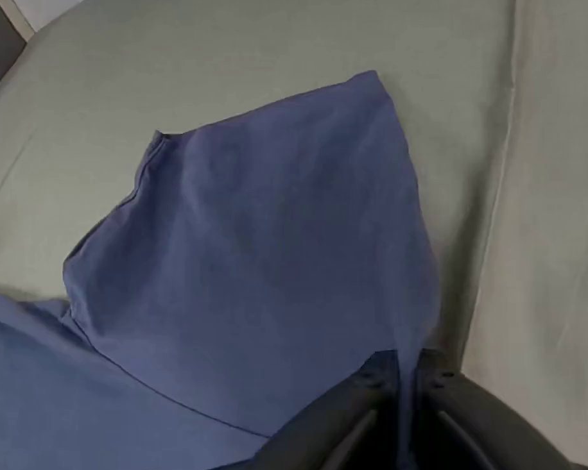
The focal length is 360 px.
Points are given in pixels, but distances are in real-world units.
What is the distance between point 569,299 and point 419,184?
85 mm

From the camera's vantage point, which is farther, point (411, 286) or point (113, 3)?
point (113, 3)

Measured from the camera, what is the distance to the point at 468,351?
123 mm

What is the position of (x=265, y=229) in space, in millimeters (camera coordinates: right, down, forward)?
(-14, -3, 179)

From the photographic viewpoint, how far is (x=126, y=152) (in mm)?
261

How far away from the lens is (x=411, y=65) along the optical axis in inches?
7.82

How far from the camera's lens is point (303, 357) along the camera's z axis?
14.6 cm

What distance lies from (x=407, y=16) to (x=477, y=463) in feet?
0.880

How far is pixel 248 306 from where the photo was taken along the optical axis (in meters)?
0.165

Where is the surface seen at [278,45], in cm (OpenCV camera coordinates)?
(-1.9, -14.2, 25.5)

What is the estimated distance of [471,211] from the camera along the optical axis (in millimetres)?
146

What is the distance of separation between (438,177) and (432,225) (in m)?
0.025

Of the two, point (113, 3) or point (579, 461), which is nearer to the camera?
point (579, 461)

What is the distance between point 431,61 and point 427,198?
10.1 cm

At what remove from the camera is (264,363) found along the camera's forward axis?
0.497 feet

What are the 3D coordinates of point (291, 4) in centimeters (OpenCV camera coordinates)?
(-1.5, -20.1, 28.4)

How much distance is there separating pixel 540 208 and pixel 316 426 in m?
0.130

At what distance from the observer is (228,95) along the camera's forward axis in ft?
0.802

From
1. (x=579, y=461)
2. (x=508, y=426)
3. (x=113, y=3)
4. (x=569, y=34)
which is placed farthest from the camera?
(x=113, y=3)

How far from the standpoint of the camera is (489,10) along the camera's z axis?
7.95 inches

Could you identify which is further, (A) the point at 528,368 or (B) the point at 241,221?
(B) the point at 241,221

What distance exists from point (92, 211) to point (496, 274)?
25.8cm

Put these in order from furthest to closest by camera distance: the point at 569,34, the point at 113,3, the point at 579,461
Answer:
the point at 113,3 → the point at 569,34 → the point at 579,461
